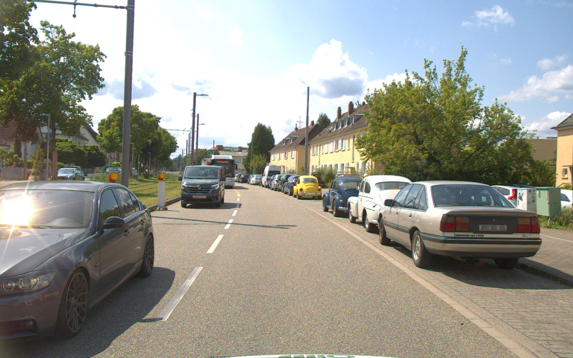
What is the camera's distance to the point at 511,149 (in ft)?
109

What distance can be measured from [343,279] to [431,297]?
1.46m

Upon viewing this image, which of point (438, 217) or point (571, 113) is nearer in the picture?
point (438, 217)

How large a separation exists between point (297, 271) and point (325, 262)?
974 millimetres

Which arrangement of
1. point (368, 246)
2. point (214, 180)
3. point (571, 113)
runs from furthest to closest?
point (571, 113) > point (214, 180) > point (368, 246)

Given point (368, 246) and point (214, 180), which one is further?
point (214, 180)

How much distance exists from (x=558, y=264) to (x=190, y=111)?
134 ft

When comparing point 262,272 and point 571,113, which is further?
point 571,113

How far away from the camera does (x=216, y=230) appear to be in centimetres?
1364

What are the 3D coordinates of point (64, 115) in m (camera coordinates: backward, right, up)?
(-37.65, -17.71, 4.54)

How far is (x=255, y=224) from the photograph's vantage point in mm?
15233

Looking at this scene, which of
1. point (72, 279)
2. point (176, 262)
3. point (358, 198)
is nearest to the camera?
point (72, 279)

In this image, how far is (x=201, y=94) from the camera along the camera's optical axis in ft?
150

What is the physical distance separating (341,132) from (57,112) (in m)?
32.8

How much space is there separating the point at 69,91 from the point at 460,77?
29420 mm

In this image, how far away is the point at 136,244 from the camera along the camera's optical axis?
20.2 ft

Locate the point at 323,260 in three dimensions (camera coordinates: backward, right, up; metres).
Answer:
(-8.86, 0.59, -1.47)

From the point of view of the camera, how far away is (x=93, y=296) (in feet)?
16.2

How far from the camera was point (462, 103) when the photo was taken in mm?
32213

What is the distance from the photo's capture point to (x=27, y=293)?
14.4ft

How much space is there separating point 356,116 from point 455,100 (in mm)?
23806

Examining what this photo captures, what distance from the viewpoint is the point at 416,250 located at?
27.6 ft

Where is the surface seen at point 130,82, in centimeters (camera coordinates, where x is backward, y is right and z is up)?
(-1866, -622, 345)
